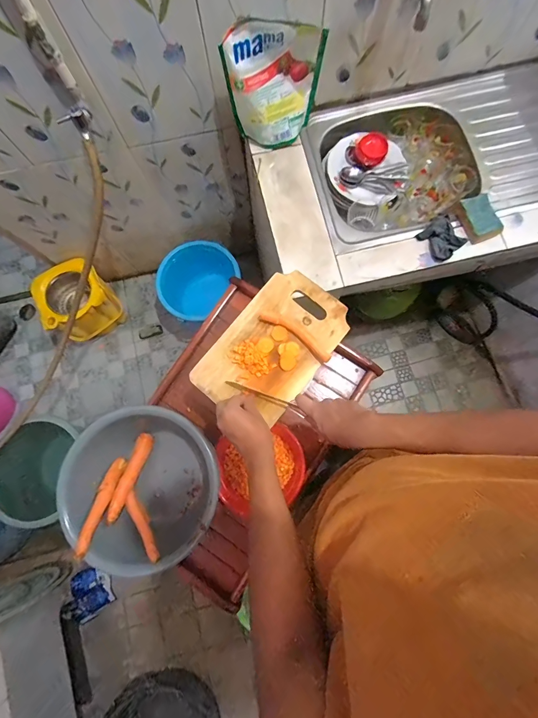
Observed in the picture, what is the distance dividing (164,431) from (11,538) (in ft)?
2.751

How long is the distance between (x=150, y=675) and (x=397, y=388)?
143.1cm

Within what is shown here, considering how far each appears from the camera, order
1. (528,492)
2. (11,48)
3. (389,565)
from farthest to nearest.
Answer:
1. (11,48)
2. (389,565)
3. (528,492)

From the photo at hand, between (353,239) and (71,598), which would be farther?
(71,598)

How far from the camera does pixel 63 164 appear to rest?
869 mm

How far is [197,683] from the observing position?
45.75 inches

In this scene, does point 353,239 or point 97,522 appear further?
point 353,239

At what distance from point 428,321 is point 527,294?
0.389m

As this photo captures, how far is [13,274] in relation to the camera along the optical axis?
151.4 centimetres

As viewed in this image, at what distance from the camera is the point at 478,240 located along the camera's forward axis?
78.2 cm

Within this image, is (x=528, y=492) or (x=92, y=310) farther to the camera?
(x=92, y=310)

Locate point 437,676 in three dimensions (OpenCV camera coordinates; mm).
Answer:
(98, 184, 191)

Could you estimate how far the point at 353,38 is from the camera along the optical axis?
2.337 ft

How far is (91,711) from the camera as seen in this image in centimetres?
113.4

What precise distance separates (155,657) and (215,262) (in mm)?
1455

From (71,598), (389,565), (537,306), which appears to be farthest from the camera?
(71,598)

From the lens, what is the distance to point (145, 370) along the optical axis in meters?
1.449

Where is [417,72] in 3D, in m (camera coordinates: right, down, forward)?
(0.369, -0.709, 0.816)

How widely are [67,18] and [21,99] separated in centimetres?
20.6

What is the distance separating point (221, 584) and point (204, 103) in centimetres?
109.9

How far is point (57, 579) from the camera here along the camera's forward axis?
1.163 metres

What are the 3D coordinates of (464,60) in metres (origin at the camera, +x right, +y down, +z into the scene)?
(0.489, -0.745, 0.822)

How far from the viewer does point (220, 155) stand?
930mm
